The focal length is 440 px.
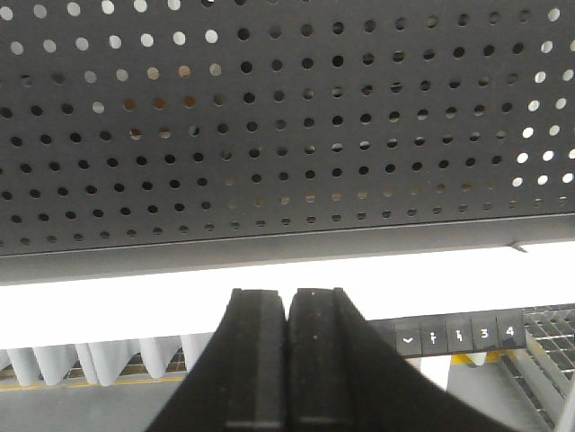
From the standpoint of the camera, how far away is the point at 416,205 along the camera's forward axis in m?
0.279

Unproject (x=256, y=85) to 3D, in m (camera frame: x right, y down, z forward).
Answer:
(-0.016, -0.062, 0.236)

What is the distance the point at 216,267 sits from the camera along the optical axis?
0.289m

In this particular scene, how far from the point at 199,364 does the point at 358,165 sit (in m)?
0.196

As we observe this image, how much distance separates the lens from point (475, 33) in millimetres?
232

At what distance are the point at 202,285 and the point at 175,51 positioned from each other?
0.139 metres

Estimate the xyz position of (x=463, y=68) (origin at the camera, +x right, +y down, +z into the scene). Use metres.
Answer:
(0.094, -0.071, 0.240)

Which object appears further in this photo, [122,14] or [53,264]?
[53,264]

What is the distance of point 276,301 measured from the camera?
0.106 m

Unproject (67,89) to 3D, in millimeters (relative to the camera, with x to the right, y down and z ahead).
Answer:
(-113, -58, 231)

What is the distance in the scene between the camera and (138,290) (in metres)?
0.280

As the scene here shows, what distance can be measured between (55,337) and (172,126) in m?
0.151

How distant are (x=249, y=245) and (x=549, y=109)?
7.56 inches

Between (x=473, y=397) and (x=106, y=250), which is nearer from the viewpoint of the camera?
(x=106, y=250)

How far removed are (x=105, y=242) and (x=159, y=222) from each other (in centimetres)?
3.7

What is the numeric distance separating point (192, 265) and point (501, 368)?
1.172m

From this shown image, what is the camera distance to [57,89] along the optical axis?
23.1cm

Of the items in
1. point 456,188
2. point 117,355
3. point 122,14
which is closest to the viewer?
point 122,14

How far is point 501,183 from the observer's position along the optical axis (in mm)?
275

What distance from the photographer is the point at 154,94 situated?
9.24 inches

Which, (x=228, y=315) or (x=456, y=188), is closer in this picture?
(x=228, y=315)

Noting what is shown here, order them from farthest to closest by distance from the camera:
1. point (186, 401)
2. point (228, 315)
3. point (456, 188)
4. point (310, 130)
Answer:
point (456, 188) → point (310, 130) → point (228, 315) → point (186, 401)

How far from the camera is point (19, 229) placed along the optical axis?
269mm
